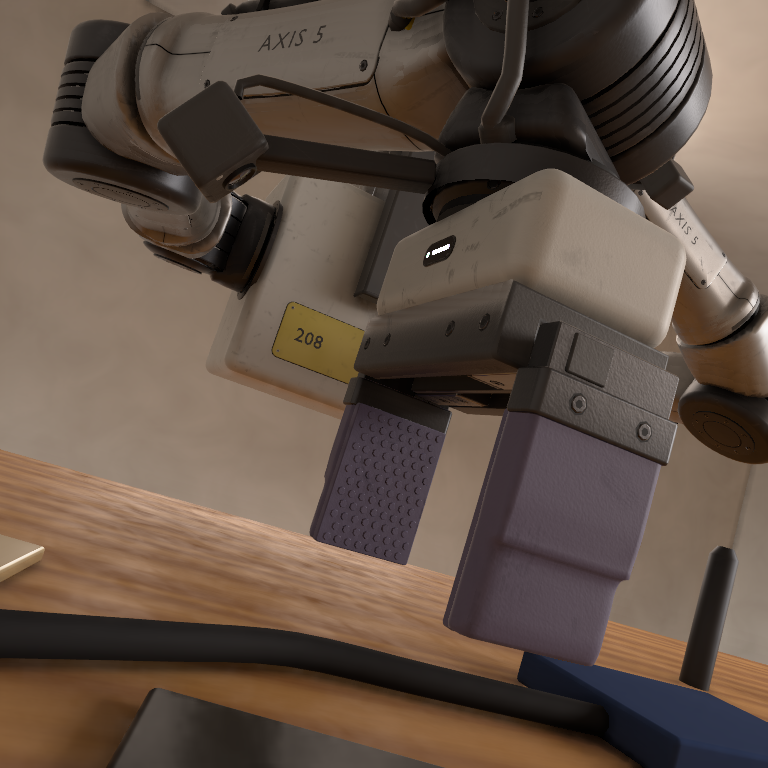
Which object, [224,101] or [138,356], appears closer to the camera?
[224,101]

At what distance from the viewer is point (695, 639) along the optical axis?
0.68 m

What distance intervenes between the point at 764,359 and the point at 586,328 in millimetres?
502

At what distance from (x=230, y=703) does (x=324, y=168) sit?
192 mm

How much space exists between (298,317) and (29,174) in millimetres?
3524

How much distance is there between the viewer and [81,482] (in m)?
0.72

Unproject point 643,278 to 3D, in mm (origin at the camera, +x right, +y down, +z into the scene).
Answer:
(68, -28, 178)

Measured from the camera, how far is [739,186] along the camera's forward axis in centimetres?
385.3

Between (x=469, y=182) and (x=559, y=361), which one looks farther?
(x=469, y=182)

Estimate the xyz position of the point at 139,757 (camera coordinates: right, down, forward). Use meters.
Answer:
(-0.063, 0.096, 0.175)

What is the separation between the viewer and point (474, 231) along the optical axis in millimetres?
191

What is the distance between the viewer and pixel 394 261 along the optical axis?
244 mm

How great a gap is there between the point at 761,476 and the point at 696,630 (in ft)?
18.49

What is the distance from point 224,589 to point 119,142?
0.27m

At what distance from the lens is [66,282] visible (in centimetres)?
372.6

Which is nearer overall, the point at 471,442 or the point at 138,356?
the point at 138,356

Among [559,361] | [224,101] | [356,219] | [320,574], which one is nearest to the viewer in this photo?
[559,361]

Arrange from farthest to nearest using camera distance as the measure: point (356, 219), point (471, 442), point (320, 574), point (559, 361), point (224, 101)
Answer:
point (471, 442)
point (356, 219)
point (320, 574)
point (224, 101)
point (559, 361)

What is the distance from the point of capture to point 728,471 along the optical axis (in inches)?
219.67

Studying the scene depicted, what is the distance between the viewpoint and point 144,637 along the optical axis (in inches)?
10.13

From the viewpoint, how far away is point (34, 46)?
3.69 meters

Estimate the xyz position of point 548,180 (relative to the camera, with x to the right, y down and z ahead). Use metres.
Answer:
(0.041, -0.051, 0.169)

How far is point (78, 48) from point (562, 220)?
372 millimetres
